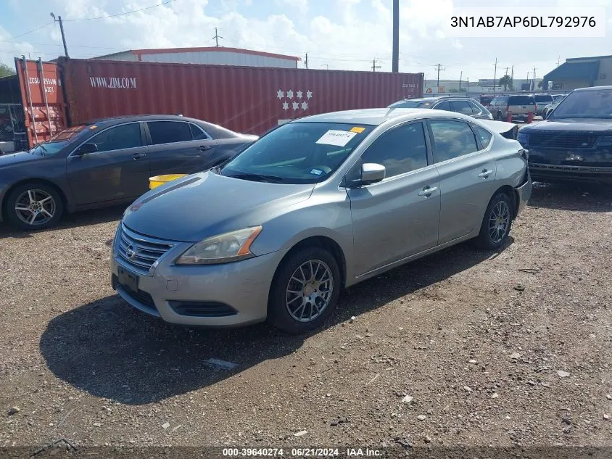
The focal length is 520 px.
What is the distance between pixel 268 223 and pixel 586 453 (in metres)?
2.32

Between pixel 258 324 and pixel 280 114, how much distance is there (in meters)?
10.5

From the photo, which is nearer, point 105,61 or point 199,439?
point 199,439

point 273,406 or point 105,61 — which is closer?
point 273,406

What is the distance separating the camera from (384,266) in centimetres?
455

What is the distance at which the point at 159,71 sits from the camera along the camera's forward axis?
11451mm

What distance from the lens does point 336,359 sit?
366cm

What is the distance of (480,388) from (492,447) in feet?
1.83

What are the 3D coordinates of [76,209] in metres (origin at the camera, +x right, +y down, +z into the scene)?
(-3.33, -0.28, 7.47)

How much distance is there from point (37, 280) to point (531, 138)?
8.12m

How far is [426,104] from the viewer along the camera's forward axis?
12.3 metres

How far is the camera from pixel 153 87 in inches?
452

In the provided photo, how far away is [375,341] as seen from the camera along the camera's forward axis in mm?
3903

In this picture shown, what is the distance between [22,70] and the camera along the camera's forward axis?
32.0 feet

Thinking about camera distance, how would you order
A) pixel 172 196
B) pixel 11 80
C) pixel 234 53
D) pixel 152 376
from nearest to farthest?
1. pixel 152 376
2. pixel 172 196
3. pixel 11 80
4. pixel 234 53

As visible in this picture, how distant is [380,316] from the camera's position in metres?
4.34

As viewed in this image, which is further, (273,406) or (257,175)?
(257,175)

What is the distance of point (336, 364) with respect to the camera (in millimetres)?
3598

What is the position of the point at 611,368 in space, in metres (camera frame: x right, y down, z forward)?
(2.07, 0.94, 3.49)

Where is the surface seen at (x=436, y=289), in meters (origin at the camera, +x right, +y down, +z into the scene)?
(1.24, 0.57, 4.90)

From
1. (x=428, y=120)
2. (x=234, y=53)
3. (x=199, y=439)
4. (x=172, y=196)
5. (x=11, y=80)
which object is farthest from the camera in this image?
(x=234, y=53)

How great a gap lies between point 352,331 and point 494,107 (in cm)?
3267

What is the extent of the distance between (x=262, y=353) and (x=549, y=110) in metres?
9.79
